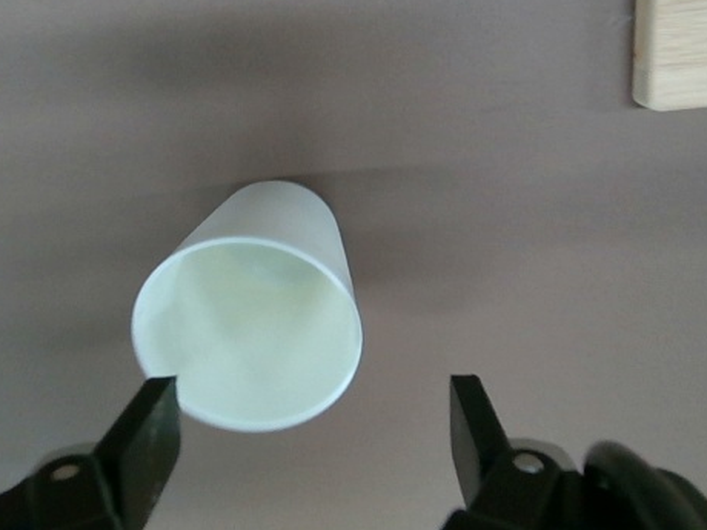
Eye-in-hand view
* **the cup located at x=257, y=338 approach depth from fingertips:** 6.7 centimetres
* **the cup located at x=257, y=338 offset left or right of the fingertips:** left by 2.5 centimetres
